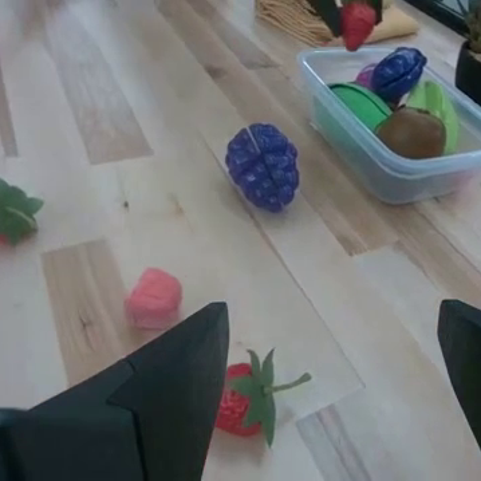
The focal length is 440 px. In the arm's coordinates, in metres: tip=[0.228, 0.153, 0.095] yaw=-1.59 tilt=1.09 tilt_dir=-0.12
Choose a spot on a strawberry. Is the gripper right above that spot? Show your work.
Strawberry: at (245, 411)
Where the gripper would land: (270, 456)
Gap right in the image ≈ -0.014 m
Gap up in the image ≈ 0.010 m
Image right, in the arm's axes = (cos(yaw), sin(yaw)) = (cos(-1.59), sin(-1.59)) = (-0.019, -1.000)
Image up, in the arm's axes = (-sin(yaw), cos(yaw)) = (1.000, -0.019)
Move = gap right × image right + gap up × image up = -0.014 × (-0.019, -1.000) + 0.010 × (1.000, -0.019) = (0.010, 0.014) m
Goal = tip + move = (0.228, 0.153) + (0.010, 0.014) = (0.238, 0.167) m
Distance to move = √(0.010² + 0.014²) = 0.017 m
Lined up (within 0.02 m)? 0.017 < 0.02, so yes
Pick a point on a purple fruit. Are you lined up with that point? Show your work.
Purple fruit: at (260, 150)
Where the gripper would land: (270, 456)
Gap right in the image ≈ -0.017 m
Gap up in the image ≈ 0.179 m
Image right, in the arm's axes = (cos(yaw), sin(yaw)) = (cos(-1.59), sin(-1.59)) = (-0.019, -1.000)
Image up, in the arm's axes = (-sin(yaw), cos(yaw)) = (1.000, -0.019)
Move = gap right × image right + gap up × image up = -0.017 × (-0.019, -1.000) + 0.179 × (1.000, -0.019) = (0.179, 0.014) m
Goal = tip + move = (0.228, 0.153) + (0.179, 0.014) = (0.407, 0.167) m
Distance to move = √(0.179² + 0.014²) = 0.180 m
Lined up (within 0.02 m)? 0.180 ≥ 0.02, so no
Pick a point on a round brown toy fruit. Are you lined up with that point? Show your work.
Round brown toy fruit: at (413, 131)
Where the gripper would land: (270, 456)
Gap right in the image ≈ 0.085 m
Gap up in the image ≈ 0.197 m
Image right, in the arm's axes = (cos(yaw), sin(yaw)) = (cos(-1.59), sin(-1.59)) = (-0.019, -1.000)
Image up, in the arm's axes = (-sin(yaw), cos(yaw)) = (1.000, -0.019)
Move = gap right × image right + gap up × image up = 0.085 × (-0.019, -1.000) + 0.197 × (1.000, -0.019) = (0.195, -0.089) m
Goal = tip + move = (0.228, 0.153) + (0.195, -0.089) = (0.423, 0.064) m
Distance to move = √(0.195² + (-0.089)²) = 0.214 m
Lined up (within 0.02 m)? 0.214 ≥ 0.02, so no
